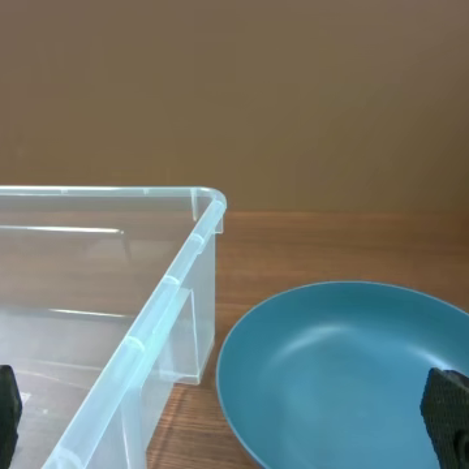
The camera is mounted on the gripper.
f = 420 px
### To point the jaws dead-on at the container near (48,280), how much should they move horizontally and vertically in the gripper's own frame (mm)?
To center the container near (48,280) on the tool axis, the gripper moves 184 mm to the left and 146 mm down.

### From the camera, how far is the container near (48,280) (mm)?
The distance between the lens and the container near (48,280) is 418 mm.

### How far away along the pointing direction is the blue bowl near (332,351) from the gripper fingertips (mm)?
Moving straight along its axis, the tool tip reaches the level of the blue bowl after 212 mm.

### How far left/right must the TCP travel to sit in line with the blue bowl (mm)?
Lining my fingers up with the blue bowl takes a sideways move of 84 mm to the right.

